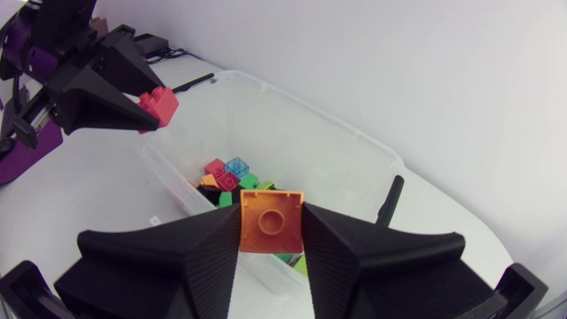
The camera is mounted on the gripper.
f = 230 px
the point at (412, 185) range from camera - 46.0 centimeters.
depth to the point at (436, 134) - 42.6 centimeters.
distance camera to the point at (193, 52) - 76.3 centimeters.
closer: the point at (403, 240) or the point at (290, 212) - The point at (403, 240).
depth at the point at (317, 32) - 46.4 centimeters.
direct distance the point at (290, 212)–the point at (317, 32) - 48.9 centimeters.
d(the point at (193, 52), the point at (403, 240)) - 92.3 centimeters.
